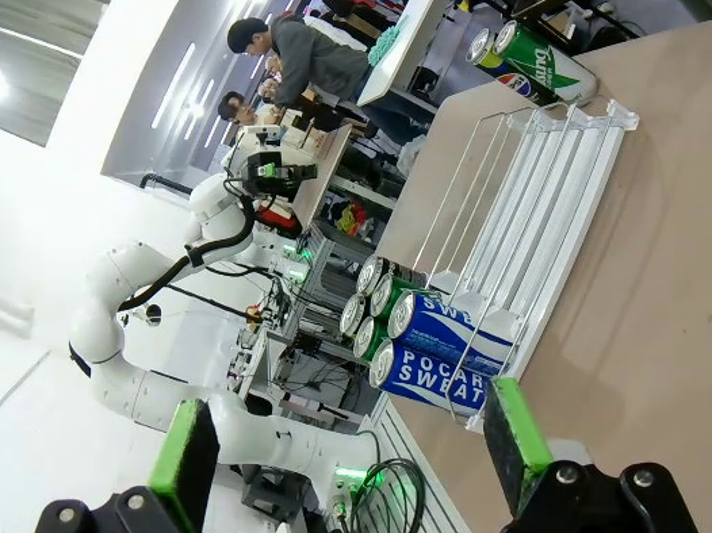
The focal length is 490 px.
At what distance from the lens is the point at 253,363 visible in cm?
271.5

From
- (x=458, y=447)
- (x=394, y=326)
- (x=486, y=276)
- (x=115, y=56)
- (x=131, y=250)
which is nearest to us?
(x=394, y=326)

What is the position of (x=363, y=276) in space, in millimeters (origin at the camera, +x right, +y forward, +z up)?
(10, 641, -13)

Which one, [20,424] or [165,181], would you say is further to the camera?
[165,181]

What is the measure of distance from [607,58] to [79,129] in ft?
14.18

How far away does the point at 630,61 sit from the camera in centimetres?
48.8

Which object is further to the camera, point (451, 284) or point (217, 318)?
point (217, 318)

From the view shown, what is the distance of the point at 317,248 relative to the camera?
2.96 meters

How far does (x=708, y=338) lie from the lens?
0.30 metres

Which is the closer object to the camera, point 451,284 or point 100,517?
point 100,517

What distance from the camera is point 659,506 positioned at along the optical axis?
93 millimetres

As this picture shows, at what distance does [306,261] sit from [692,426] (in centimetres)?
267.5

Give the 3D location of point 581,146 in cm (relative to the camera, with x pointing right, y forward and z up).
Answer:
(26.2, 52.3, 14.0)

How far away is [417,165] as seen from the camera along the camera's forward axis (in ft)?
3.62

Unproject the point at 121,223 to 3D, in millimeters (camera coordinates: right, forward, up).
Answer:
(-2089, 4047, 381)

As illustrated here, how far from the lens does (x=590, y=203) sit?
473 mm

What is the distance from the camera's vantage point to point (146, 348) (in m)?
3.14

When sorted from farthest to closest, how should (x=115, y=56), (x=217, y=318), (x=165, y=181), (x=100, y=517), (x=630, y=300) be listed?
(x=165, y=181), (x=115, y=56), (x=217, y=318), (x=630, y=300), (x=100, y=517)

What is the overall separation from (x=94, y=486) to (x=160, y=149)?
3748mm

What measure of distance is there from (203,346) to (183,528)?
3.01m

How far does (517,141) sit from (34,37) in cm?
455.2

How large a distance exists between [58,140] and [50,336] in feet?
5.93

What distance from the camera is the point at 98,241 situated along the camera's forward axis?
4.01 m
